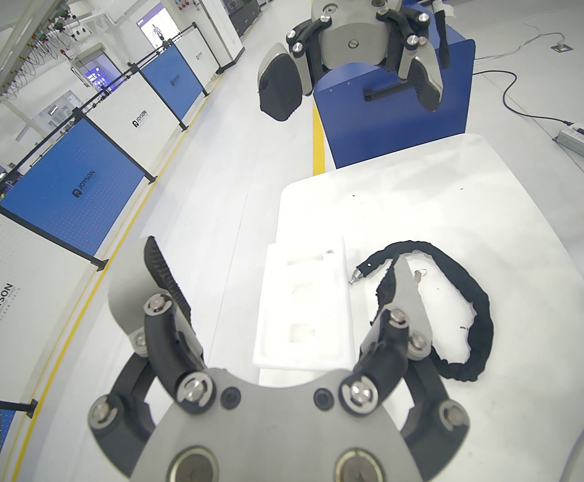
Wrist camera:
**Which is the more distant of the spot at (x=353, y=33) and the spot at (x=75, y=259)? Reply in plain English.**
The spot at (x=75, y=259) lies farther out.

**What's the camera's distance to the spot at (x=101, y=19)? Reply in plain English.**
Depth: 12.8 ft.

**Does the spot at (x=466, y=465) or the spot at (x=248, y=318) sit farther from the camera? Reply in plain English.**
Farther: the spot at (x=248, y=318)

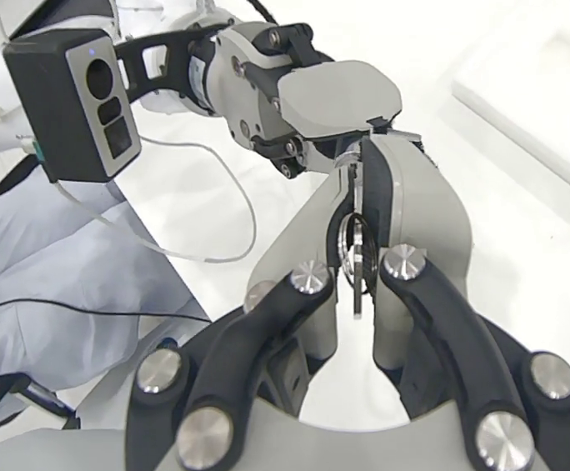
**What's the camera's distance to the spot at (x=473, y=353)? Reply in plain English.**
Depth: 0.2 ft.

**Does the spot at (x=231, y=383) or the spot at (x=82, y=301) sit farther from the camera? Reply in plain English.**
Farther: the spot at (x=82, y=301)

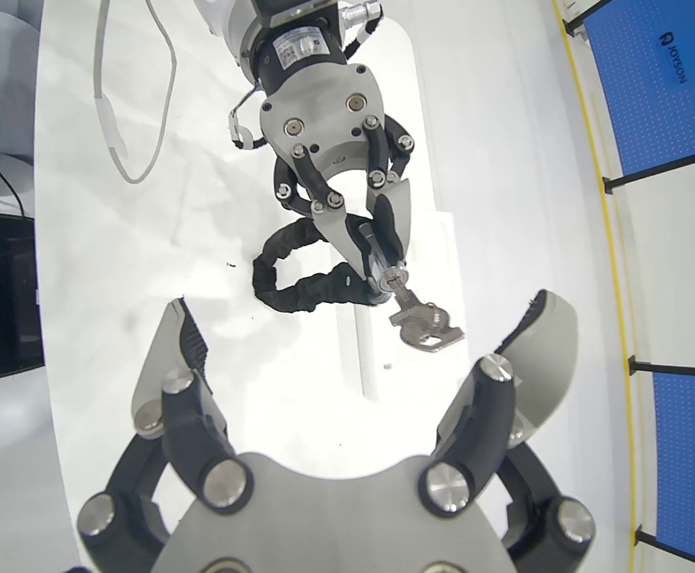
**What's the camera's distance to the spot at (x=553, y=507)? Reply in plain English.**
Depth: 0.2 ft.

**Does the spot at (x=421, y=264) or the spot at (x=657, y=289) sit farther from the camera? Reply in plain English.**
Farther: the spot at (x=657, y=289)

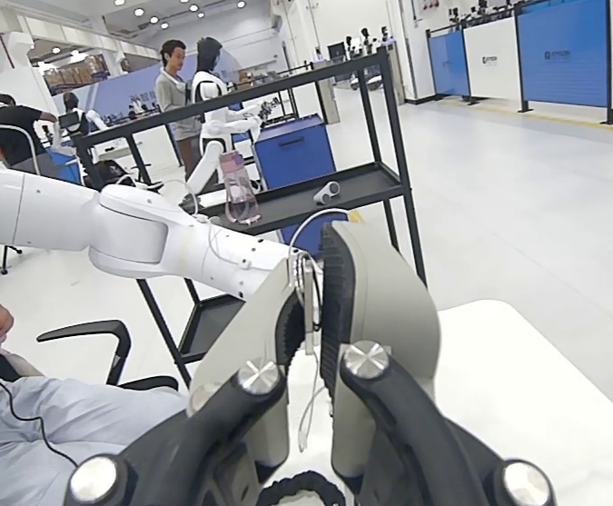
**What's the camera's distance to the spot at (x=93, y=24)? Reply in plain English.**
Depth: 21.3 ft.

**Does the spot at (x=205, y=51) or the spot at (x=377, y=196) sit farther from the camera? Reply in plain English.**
Farther: the spot at (x=205, y=51)

